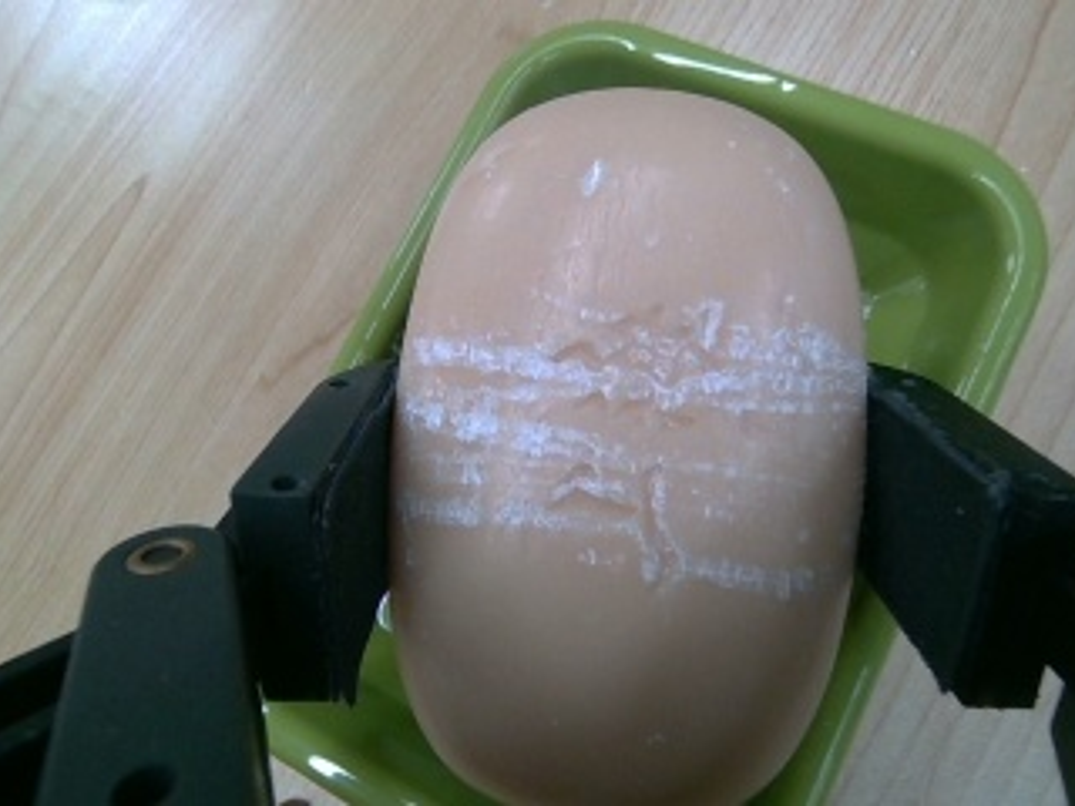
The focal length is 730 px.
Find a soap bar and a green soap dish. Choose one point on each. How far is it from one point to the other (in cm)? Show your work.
Soap bar: pixel (629, 434), depth ≈ 7.6 cm
Green soap dish: pixel (938, 203), depth ≈ 11.2 cm
Offset across the image ≈ 6.2 cm
Depth offset = 11.2 - 7.6 = 3.6 cm
Straight-line distance = sqrt(offset across the image^2 + depth offset^2) = sqrt(6.2^2 + 3.6^2) = 7.2 cm
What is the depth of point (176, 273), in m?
0.170
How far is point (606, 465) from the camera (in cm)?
7.6
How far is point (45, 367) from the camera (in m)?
0.171
